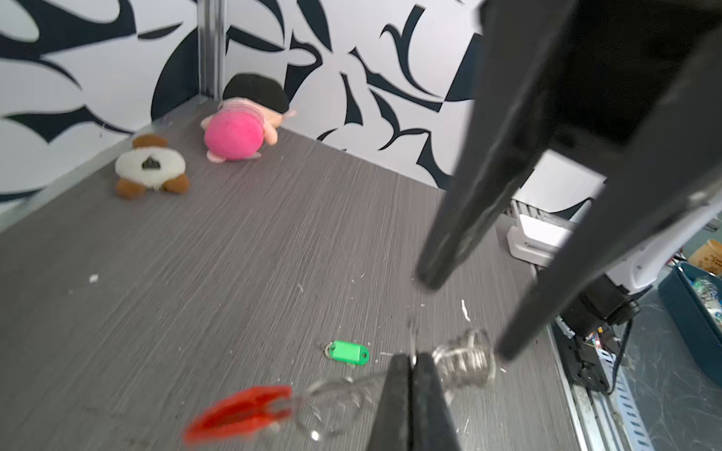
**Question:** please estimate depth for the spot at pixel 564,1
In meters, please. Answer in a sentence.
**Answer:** The spot at pixel 564,1 sits 0.060 meters from the camera.

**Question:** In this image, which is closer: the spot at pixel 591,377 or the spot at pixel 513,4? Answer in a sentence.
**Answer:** The nearer to the camera, of the spot at pixel 591,377 and the spot at pixel 513,4, is the spot at pixel 513,4.

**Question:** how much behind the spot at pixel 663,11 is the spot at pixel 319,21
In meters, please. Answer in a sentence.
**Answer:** The offset in depth of the spot at pixel 319,21 relative to the spot at pixel 663,11 is 0.545 meters.

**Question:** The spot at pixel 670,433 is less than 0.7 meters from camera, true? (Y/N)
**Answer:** Y

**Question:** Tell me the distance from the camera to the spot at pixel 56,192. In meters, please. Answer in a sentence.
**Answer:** The spot at pixel 56,192 is at a depth of 0.473 meters.

